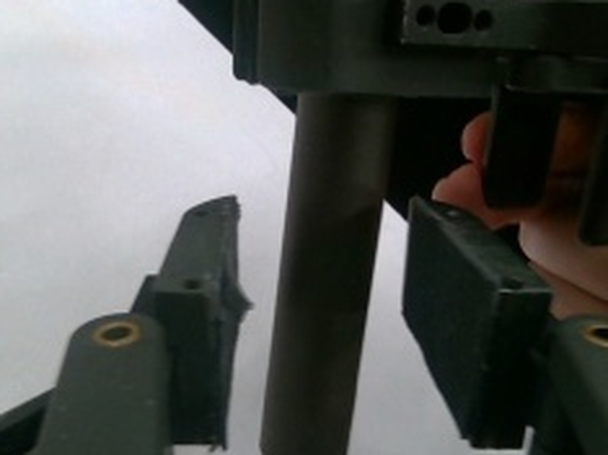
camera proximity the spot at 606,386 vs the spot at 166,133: spot at 606,386
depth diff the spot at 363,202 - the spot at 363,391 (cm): -14.7
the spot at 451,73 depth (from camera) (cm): 9.1
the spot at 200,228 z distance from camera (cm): 9.5
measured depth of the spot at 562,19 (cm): 10.4
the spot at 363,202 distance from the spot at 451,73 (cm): 2.5
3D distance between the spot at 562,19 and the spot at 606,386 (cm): 7.0
